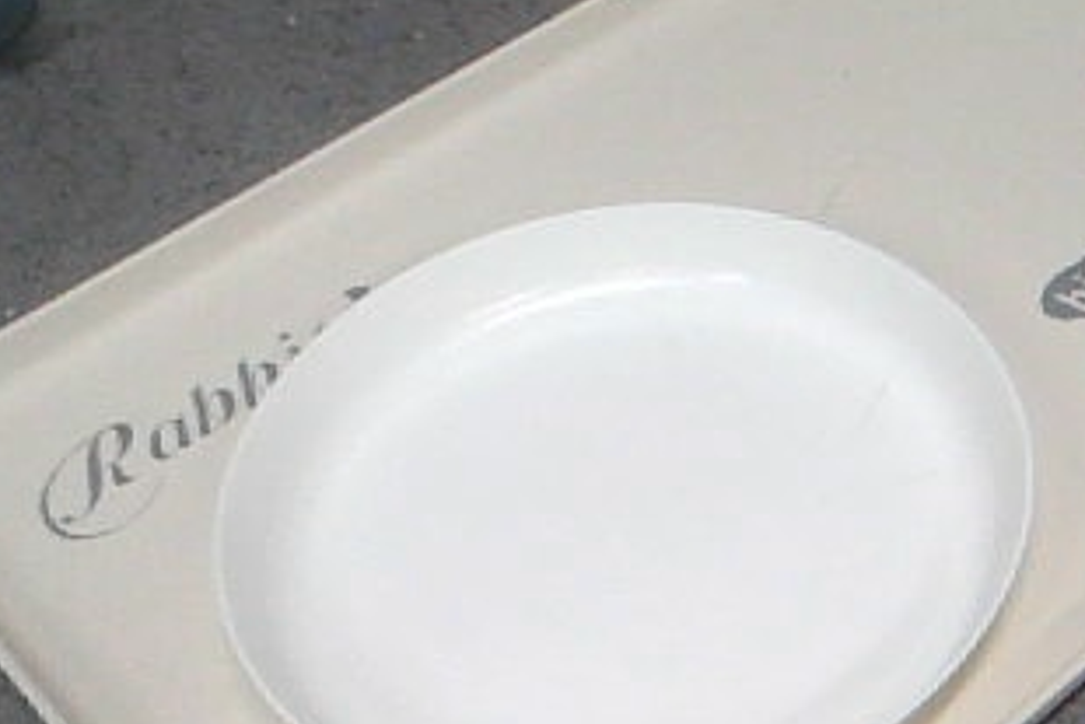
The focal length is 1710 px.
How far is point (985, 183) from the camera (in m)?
0.47
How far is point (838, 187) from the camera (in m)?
0.47
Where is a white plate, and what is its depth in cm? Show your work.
Position in the image: (631, 515)
Edge pixels: (218, 517), (1027, 517)
Size in pixels = 1027 − 218 = 809 px
Physical size ≈ 18.2 cm
Distance = focal length × physical size ÷ size in pixels = 1710 × 18.2 ÷ 809 = 38.5 cm
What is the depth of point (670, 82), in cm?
50.5
